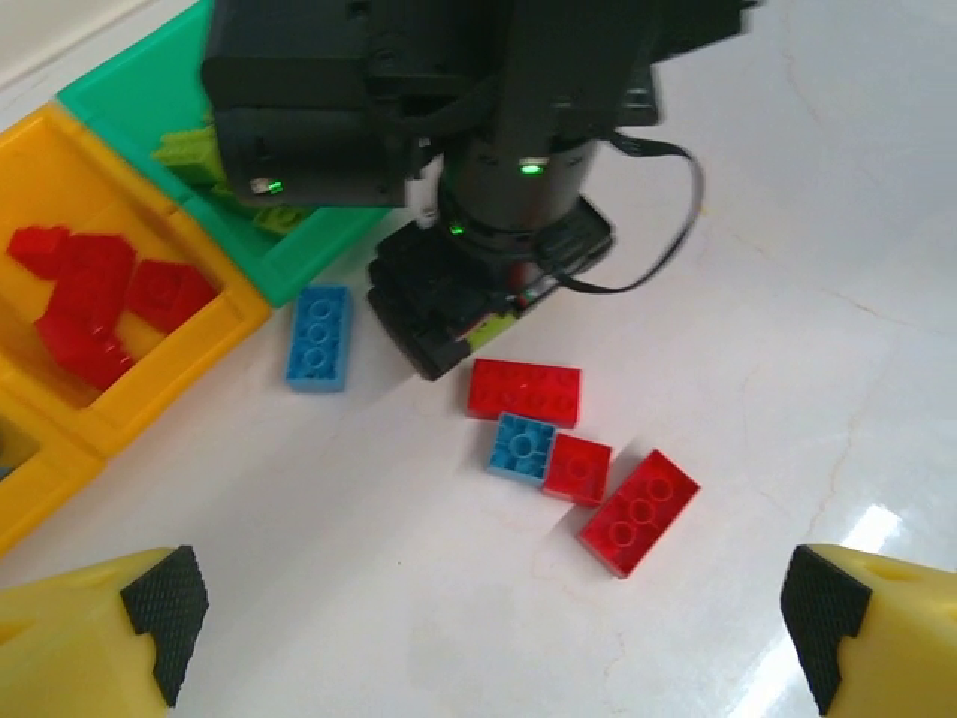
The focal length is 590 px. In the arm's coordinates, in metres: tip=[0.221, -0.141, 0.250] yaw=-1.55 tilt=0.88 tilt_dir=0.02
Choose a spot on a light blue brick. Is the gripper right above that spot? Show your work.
Light blue brick: pixel (317, 367)
Going straight down, the gripper lands at: (495, 612)
Gap right in the picture ~ -0.099 m
Gap up in the picture ~ 0.131 m
Picture right, in the arm's axes = (cos(yaw), sin(yaw)) = (cos(-1.55), sin(-1.55)) = (0.021, -1.000)
Picture up, in the arm's axes = (-sin(yaw), cos(yaw)) = (1.000, 0.021)
Move = gap right * picture right + gap up * picture up = -0.099 * (0.021, -1.000) + 0.131 * (1.000, 0.021) = (0.129, 0.102) m
Goal = tip + move = (0.221, -0.141) + (0.129, 0.102) = (0.350, -0.039) m
Length of the move = sqrt(0.129**2 + 0.102**2) = 0.164 m
Lined up (within 0.02 m)? 0.164 >= 0.02, so no
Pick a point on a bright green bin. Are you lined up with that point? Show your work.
Bright green bin: pixel (144, 93)
Going straight down, the gripper lands at: (495, 612)
Gap right in the picture ~ -0.221 m
Gap up in the picture ~ 0.310 m
Picture right, in the arm's axes = (cos(yaw), sin(yaw)) = (cos(-1.55), sin(-1.55)) = (0.021, -1.000)
Picture up, in the arm's axes = (-sin(yaw), cos(yaw)) = (1.000, 0.021)
Move = gap right * picture right + gap up * picture up = -0.221 * (0.021, -1.000) + 0.310 * (1.000, 0.021) = (0.305, 0.228) m
Goal = tip + move = (0.221, -0.141) + (0.305, 0.228) = (0.526, 0.087) m
Length of the move = sqrt(0.305**2 + 0.228**2) = 0.381 m
Lined up (within 0.02 m)? 0.381 >= 0.02, so no
